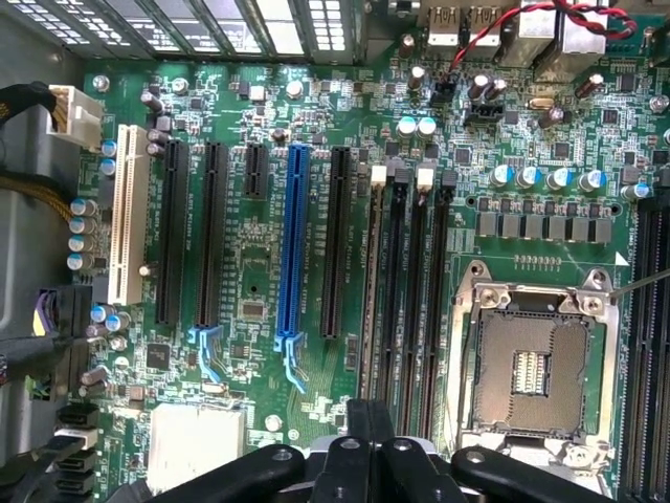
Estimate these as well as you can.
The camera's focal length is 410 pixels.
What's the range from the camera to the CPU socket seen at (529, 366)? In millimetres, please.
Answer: 195 mm
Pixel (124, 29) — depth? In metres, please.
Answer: 0.18 m
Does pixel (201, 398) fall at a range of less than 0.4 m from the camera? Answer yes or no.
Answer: Yes
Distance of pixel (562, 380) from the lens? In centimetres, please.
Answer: 19 cm
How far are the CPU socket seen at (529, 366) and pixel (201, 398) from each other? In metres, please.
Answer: 0.16 m
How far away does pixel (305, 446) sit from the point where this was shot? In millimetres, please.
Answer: 204 mm
